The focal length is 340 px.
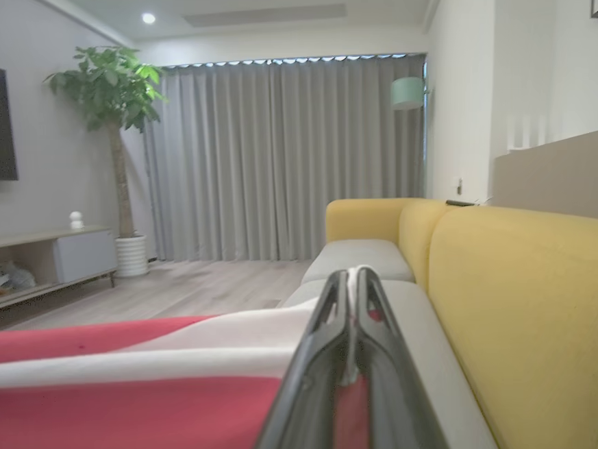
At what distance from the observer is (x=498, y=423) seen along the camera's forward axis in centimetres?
54.4

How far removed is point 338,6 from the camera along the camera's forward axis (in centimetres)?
306.9

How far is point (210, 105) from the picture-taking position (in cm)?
369.1

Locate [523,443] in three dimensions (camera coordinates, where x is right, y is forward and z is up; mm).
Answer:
(350, 453, -344)

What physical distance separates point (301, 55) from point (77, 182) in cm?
228.2

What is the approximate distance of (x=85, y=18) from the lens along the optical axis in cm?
316.3

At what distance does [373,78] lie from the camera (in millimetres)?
3364

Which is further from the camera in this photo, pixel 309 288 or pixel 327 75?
pixel 327 75

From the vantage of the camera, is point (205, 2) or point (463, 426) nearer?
point (463, 426)

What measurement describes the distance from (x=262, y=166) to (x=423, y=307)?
2.820 m

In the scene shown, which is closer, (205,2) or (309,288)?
(309,288)

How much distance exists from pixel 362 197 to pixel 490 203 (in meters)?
1.990

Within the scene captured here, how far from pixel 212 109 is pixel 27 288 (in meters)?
2.251

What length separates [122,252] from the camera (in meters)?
3.109

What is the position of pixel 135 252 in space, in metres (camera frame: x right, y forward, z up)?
(-1.417, 3.164, -0.255)

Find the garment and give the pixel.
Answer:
(116, 391)

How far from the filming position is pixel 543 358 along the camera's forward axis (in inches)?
16.85

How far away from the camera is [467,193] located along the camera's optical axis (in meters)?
1.826
